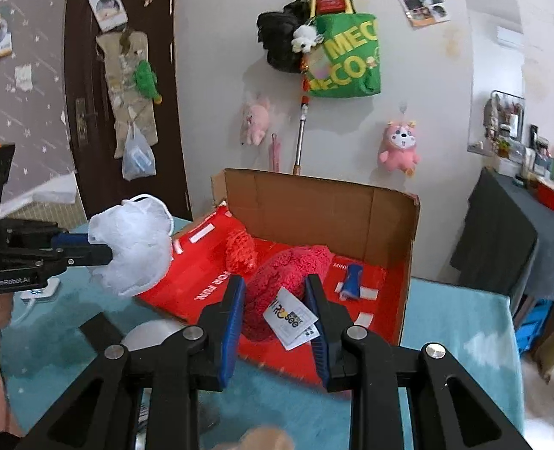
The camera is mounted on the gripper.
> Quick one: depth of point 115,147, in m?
1.265 m, roughly.
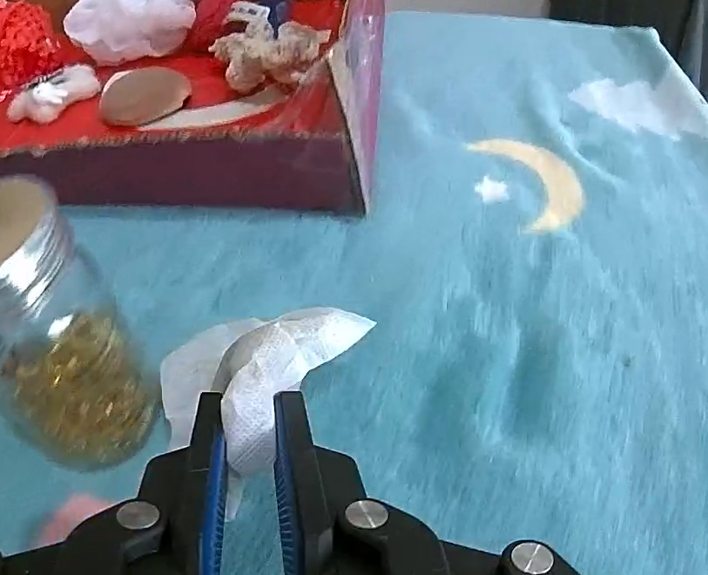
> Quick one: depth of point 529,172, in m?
0.225 m, roughly.
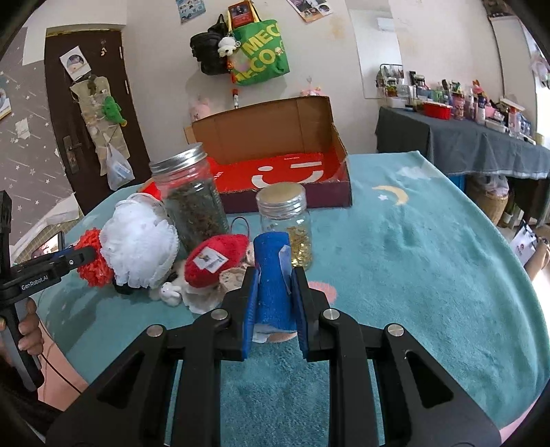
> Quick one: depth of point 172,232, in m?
0.193 m, roughly.
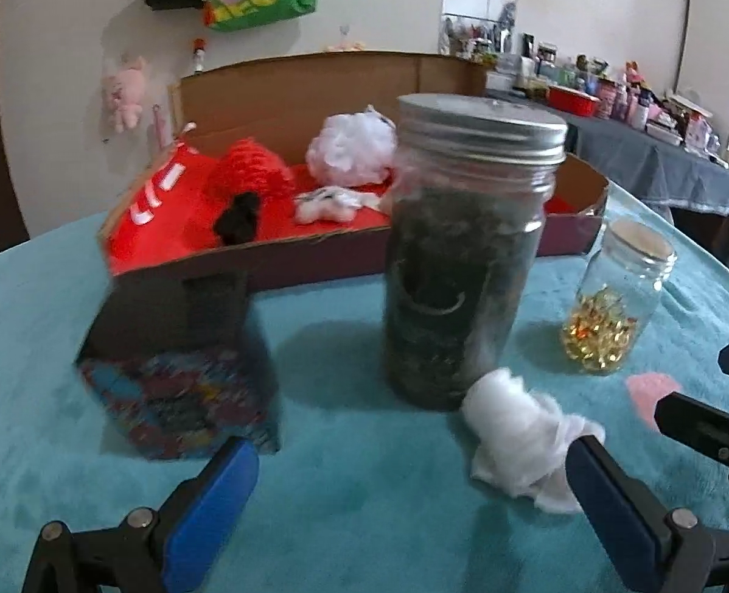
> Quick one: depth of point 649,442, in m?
0.134 m, roughly.
